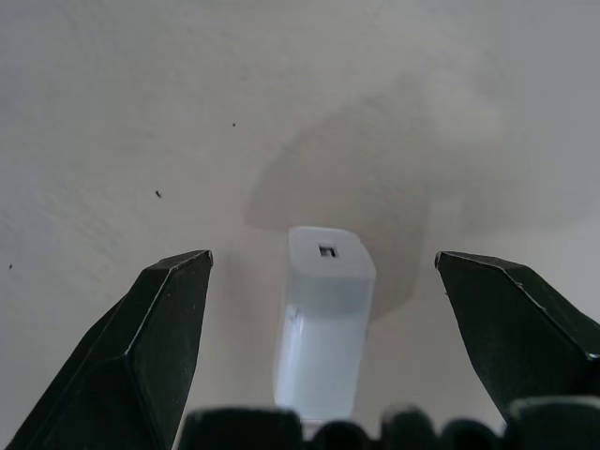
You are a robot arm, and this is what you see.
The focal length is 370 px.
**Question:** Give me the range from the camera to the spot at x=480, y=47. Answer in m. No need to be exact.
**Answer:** I'd estimate 0.11 m.

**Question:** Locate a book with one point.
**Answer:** I can't find the book in this picture.

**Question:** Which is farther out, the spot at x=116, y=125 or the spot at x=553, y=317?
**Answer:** The spot at x=116, y=125 sits farther back.

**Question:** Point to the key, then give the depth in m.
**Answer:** No key in view, so I can't say.

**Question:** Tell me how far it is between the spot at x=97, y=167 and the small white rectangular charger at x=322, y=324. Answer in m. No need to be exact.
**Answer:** About 0.08 m.

